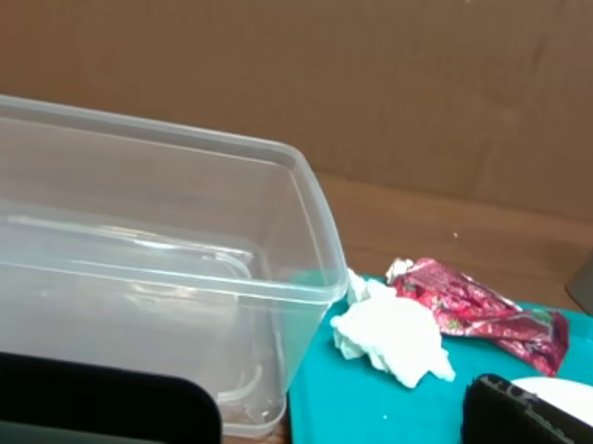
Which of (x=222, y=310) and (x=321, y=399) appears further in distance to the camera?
(x=321, y=399)

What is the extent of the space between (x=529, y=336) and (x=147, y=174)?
312mm

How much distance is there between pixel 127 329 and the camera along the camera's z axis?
9.53 inches

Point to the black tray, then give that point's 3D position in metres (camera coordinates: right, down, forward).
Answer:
(115, 426), at (-0.094, 0.106, 0.254)

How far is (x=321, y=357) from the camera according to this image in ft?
1.154

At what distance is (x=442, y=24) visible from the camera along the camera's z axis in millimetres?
561

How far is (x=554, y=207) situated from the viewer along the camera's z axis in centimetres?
70.0

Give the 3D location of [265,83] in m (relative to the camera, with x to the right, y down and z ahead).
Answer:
(-0.037, -0.157, 0.575)

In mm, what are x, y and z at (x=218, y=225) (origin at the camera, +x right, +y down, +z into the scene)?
(-65, 3, 414)

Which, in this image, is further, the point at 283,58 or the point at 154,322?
the point at 283,58

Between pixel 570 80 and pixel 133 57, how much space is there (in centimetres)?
48.8

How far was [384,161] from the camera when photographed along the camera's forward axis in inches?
25.26

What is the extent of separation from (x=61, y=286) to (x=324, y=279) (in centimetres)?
12.9

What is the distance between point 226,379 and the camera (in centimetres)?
26.1

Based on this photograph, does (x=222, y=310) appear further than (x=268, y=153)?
No

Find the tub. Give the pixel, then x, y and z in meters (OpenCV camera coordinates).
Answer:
(36, 230), at (-0.207, 0.007, 0.381)

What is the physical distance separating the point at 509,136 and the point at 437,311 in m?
0.319

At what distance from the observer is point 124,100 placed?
1.864 ft

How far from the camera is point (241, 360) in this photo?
0.254 m
